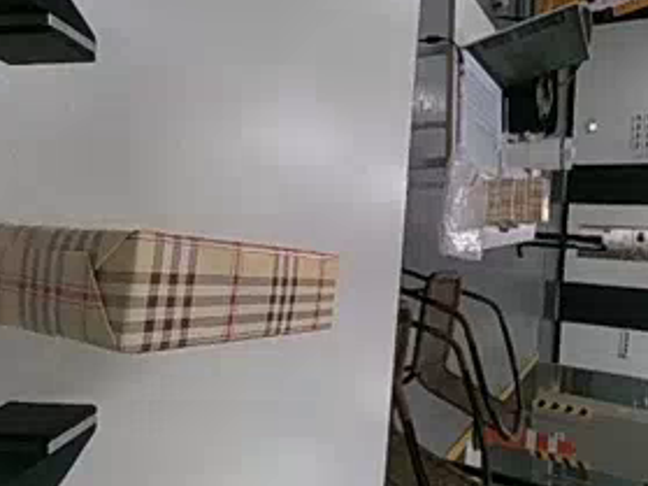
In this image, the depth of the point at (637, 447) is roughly 6651 mm.
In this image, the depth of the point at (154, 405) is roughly 271 mm.
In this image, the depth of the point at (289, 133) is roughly 362 mm.
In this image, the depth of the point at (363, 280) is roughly 481 mm.
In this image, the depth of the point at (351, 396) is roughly 476 mm.
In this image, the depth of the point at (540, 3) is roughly 5791 mm.
